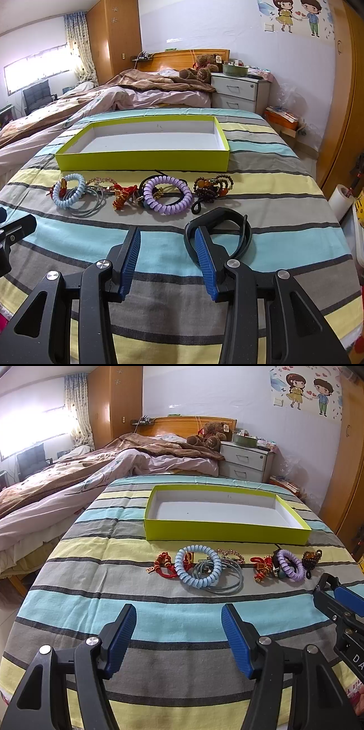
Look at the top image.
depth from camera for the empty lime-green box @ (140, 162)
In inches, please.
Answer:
approximately 9.3 in
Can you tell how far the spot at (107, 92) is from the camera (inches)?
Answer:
approximately 29.9 in
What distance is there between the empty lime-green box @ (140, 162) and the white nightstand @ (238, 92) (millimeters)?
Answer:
approximately 1214 mm
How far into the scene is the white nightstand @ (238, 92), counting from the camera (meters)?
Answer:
approximately 1.136 m
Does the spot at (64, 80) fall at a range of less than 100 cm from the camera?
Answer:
no
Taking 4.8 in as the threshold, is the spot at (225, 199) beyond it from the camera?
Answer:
yes
